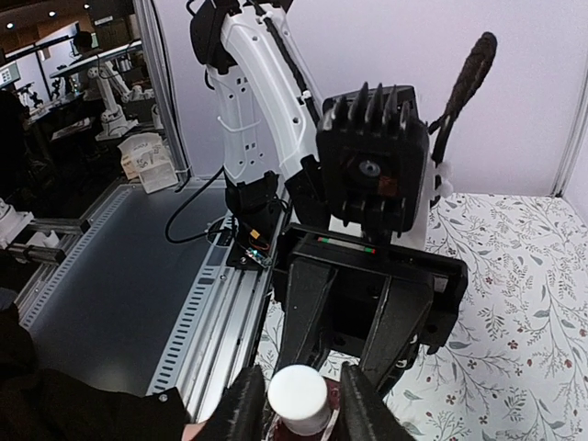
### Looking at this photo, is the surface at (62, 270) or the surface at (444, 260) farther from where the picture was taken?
the surface at (62, 270)

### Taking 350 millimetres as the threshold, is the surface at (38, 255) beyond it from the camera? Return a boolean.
true

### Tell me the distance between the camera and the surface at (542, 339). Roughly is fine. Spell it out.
three hundred fifty millimetres

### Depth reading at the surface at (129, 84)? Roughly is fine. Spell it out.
one thousand fifty-nine millimetres

